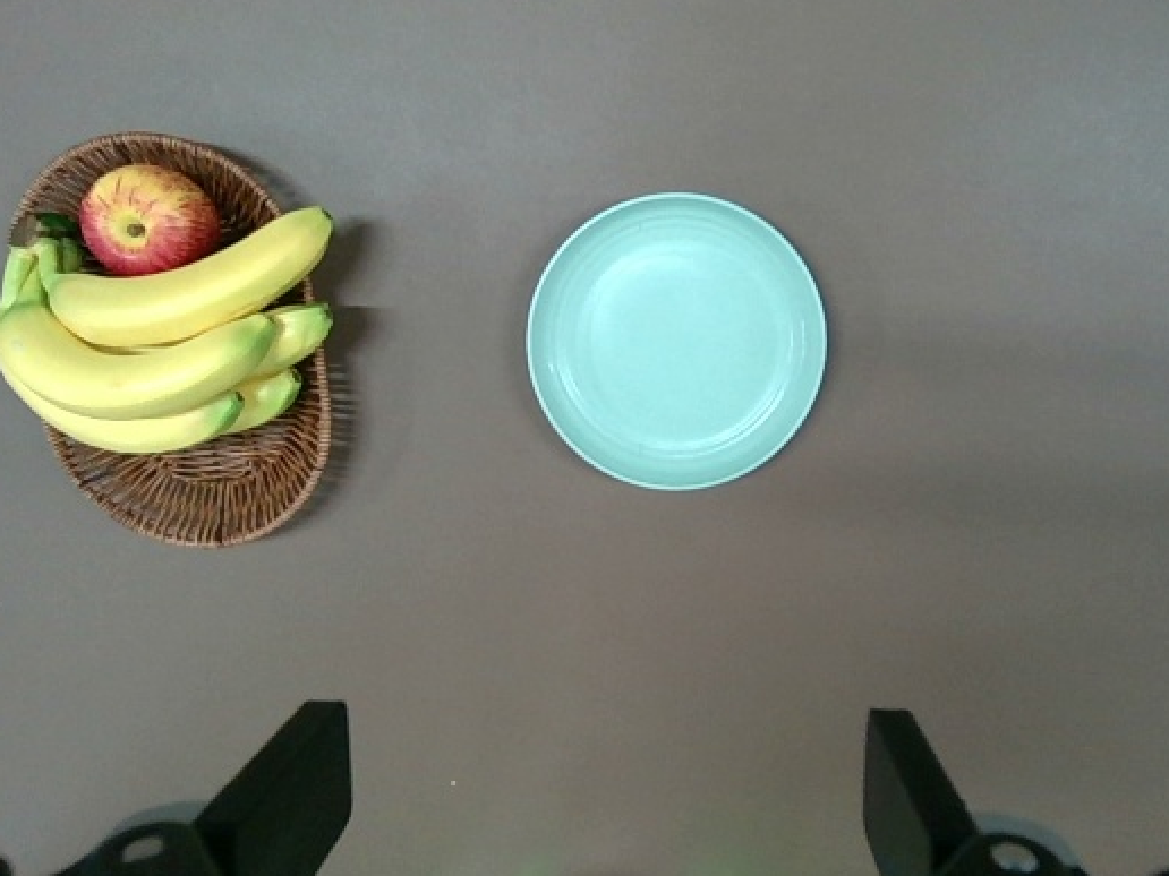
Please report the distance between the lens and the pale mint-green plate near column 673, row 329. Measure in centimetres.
60.3
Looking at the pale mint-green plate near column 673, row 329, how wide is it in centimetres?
19.8
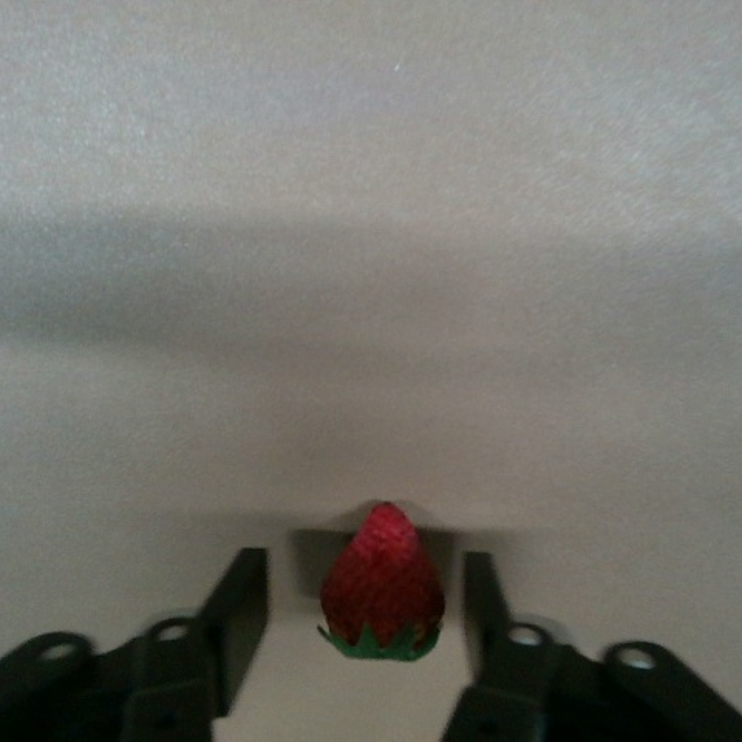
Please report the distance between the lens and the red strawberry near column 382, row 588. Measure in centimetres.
14.3
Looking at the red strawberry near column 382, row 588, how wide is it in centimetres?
2.9
